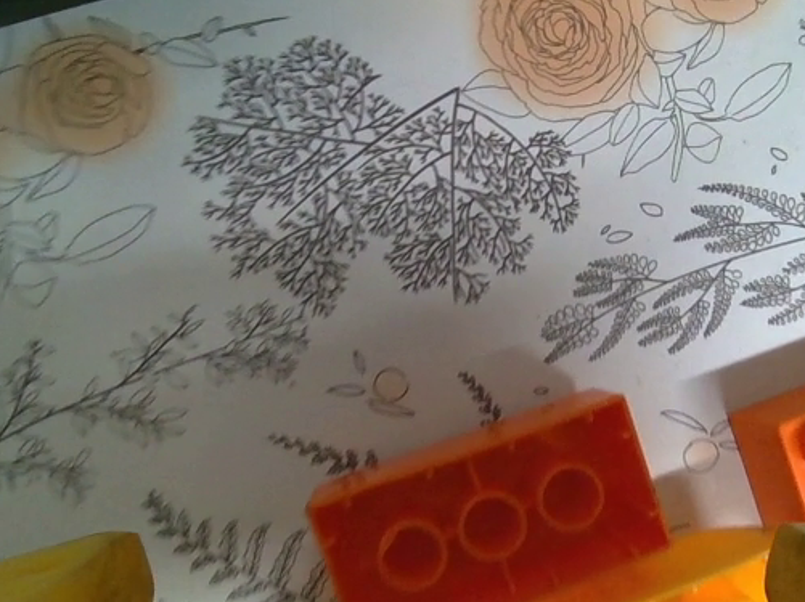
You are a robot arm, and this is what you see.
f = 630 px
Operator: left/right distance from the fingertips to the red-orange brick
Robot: Right 6 mm.
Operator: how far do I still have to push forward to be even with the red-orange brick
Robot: Around 22 mm.
